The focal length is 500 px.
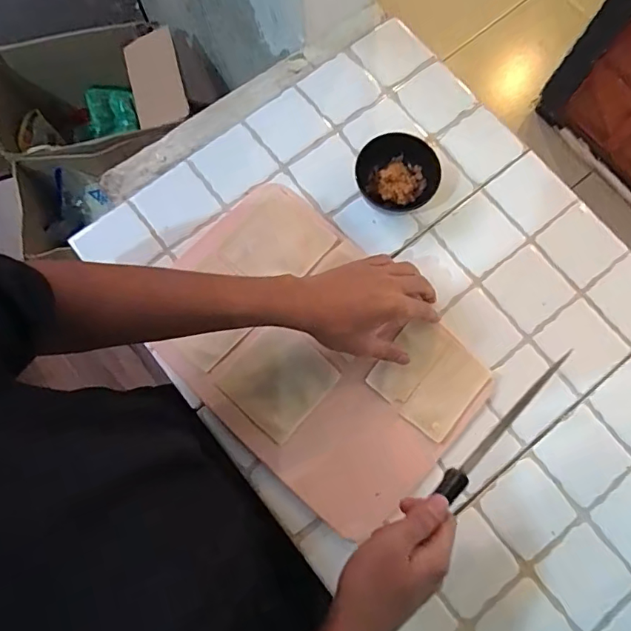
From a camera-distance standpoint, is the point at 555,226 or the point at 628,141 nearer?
the point at 555,226

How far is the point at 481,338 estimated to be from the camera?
21.79 inches

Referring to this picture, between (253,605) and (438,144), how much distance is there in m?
0.566

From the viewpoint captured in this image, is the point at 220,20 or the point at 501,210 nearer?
the point at 501,210

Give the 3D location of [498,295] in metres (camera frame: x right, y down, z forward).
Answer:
(0.207, -0.022, 0.563)

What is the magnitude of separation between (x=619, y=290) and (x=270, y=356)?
39.8 centimetres

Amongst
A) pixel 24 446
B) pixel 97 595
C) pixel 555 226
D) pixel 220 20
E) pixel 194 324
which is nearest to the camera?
pixel 24 446

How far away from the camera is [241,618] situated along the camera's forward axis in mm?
532

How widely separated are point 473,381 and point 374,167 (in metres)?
0.261

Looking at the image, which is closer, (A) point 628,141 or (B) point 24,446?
(B) point 24,446

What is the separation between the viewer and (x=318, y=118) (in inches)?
23.90

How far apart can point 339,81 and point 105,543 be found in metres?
0.594

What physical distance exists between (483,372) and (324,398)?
17.1 centimetres

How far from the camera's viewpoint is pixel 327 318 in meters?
0.454

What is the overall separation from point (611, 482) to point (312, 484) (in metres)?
0.310

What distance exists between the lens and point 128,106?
1.063 m

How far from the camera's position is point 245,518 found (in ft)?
1.849

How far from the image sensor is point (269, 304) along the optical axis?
17.13 inches

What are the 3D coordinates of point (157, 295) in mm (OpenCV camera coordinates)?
(-131, -16, 413)

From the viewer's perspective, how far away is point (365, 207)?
577mm

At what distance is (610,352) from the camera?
546mm

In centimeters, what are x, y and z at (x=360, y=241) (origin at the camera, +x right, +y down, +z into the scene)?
(5.2, -8.6, 57.9)

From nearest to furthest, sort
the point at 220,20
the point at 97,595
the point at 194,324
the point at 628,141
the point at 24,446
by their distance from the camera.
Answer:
the point at 24,446 → the point at 194,324 → the point at 97,595 → the point at 220,20 → the point at 628,141
